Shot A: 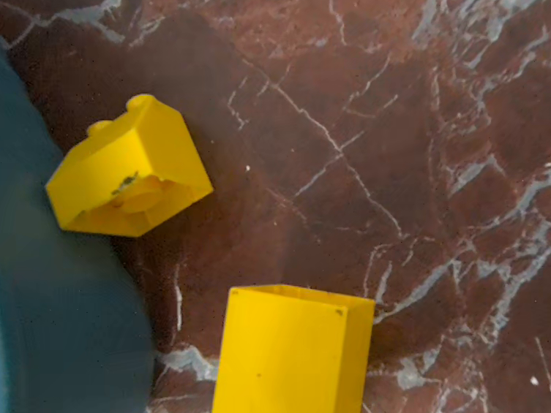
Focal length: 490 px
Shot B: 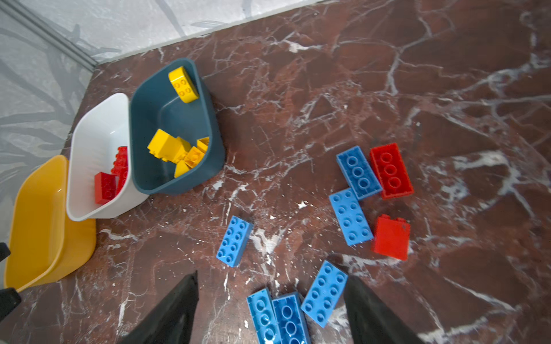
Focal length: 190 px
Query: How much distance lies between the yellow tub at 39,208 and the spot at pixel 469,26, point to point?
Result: 90.8 centimeters
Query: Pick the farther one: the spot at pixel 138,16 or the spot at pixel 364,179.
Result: The spot at pixel 138,16
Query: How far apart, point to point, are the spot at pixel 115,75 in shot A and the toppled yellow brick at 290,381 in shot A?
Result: 12.3 centimeters
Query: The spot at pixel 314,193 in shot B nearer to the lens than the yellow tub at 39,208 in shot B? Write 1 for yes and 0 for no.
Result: 1
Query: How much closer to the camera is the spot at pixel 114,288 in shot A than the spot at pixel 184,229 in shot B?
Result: 18.9 centimeters
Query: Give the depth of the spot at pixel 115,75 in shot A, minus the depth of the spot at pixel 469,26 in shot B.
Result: -9.4 centimeters
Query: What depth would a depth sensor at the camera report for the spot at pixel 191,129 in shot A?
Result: 18.0 centimeters
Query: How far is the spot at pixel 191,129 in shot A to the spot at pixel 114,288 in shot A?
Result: 5.4 centimeters
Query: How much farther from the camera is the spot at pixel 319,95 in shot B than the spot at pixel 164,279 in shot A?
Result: 15.9 centimeters
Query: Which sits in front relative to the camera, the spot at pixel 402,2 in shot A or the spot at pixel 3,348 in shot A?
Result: The spot at pixel 3,348 in shot A
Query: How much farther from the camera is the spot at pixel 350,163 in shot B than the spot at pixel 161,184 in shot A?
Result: 11.6 centimeters
